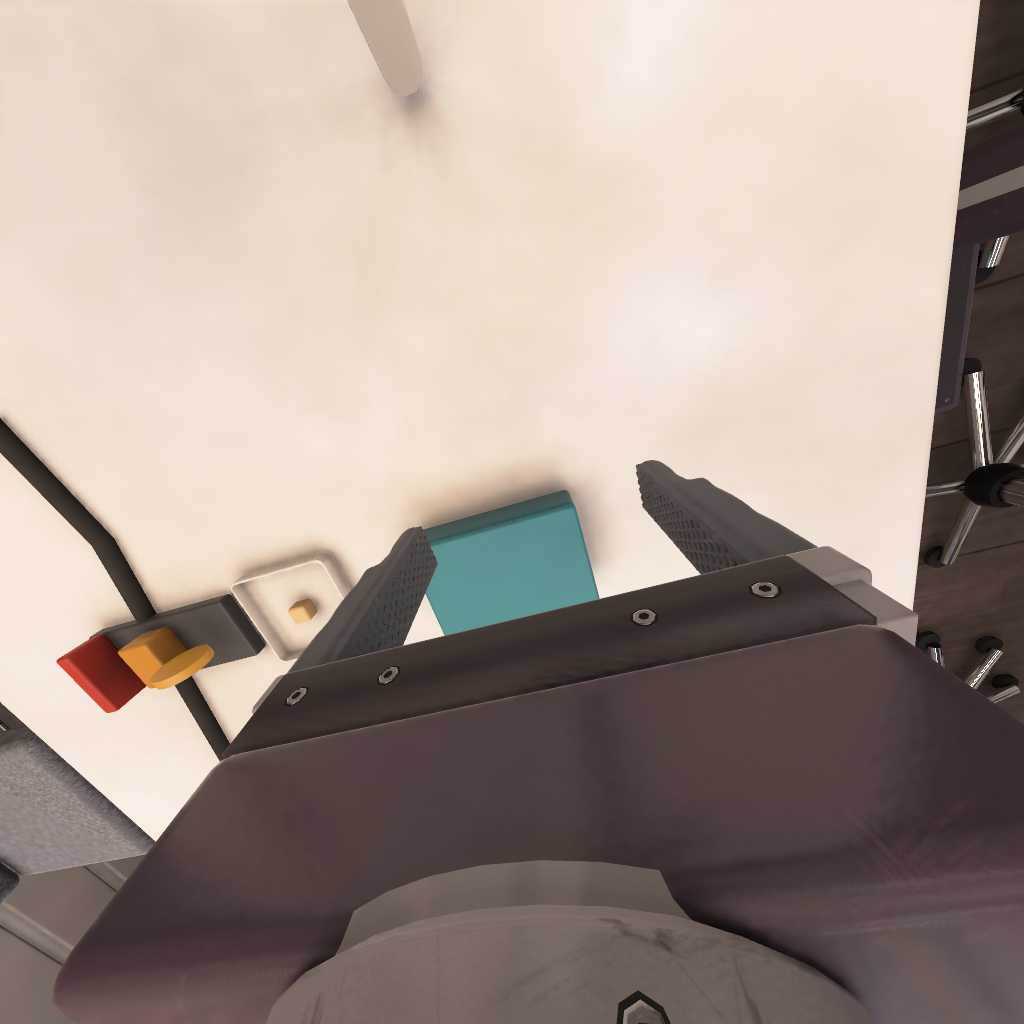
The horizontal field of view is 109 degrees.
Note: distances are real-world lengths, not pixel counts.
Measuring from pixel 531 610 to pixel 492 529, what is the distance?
0.265 ft

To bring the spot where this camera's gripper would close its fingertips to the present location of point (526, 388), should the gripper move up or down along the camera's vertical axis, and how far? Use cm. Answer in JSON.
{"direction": "up", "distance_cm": 10.0}

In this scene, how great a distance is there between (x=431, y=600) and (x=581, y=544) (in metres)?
0.13

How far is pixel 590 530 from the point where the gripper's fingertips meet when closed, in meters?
0.16

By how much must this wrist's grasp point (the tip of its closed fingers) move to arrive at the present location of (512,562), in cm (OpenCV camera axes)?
(-0.9, 3.8, 10.6)

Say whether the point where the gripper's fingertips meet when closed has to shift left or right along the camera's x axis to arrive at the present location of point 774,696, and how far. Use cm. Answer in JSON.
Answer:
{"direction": "right", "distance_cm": 2.3}

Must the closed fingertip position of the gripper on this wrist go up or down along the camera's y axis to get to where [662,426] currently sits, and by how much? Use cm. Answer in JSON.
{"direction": "up", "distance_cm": 7.2}

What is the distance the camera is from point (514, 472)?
1.023ft

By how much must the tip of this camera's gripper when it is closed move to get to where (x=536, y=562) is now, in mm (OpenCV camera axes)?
(10, 38, 106)

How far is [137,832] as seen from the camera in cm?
93.1

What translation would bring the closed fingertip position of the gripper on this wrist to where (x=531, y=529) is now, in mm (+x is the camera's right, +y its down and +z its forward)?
(6, 11, 95)

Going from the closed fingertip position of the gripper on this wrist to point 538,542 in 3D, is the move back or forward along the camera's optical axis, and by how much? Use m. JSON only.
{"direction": "forward", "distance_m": 0.099}

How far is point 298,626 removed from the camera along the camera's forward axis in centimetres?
37.5

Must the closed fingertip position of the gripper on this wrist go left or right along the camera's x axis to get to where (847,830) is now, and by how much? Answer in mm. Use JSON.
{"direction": "right", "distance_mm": 21}

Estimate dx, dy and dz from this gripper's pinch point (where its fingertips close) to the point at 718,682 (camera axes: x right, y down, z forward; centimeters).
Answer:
(1.8, 2.0, -13.7)

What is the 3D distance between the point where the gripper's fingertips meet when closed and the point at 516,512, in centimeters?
11.1

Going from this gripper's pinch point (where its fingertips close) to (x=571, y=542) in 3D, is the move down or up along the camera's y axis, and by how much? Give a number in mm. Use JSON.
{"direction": "down", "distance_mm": 21}

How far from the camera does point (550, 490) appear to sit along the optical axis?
31.7 centimetres

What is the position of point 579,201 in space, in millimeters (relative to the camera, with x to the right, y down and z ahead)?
(45, -207, 242)

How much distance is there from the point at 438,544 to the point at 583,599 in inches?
5.04
